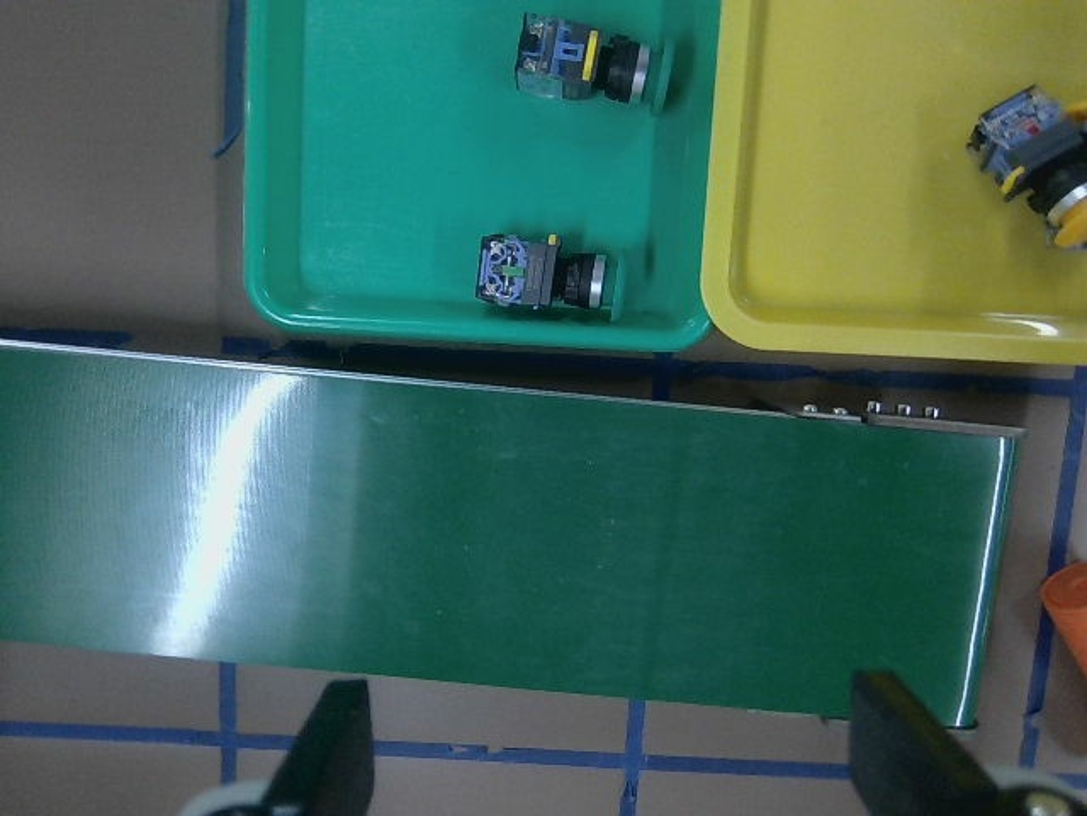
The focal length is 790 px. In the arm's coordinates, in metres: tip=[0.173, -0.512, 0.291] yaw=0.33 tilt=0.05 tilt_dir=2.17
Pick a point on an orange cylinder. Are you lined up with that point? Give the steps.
Orange cylinder: pixel (1062, 585)
Where the gripper would land: (579, 497)
Error right in the picture ≈ 0.280 m
Error up in the picture ≈ -0.072 m
Picture right, in the arm's axes = (cos(yaw), sin(yaw)) = (cos(0.33), sin(0.33)) = (0.946, 0.324)
Picture up, in the arm's axes = (-sin(yaw), cos(yaw)) = (-0.324, 0.946)
Move = error right * picture right + error up * picture up = 0.280 * (0.946, 0.324) + (-0.072) * (-0.324, 0.946) = (0.288, 0.023) m
Target = tip + move = (0.173, -0.512) + (0.288, 0.023) = (0.461, -0.489) m
Distance to move = sqrt(0.288^2 + 0.023^2) = 0.289 m
Lined up (within 0.02 m)? 0.289 >= 0.02, so no
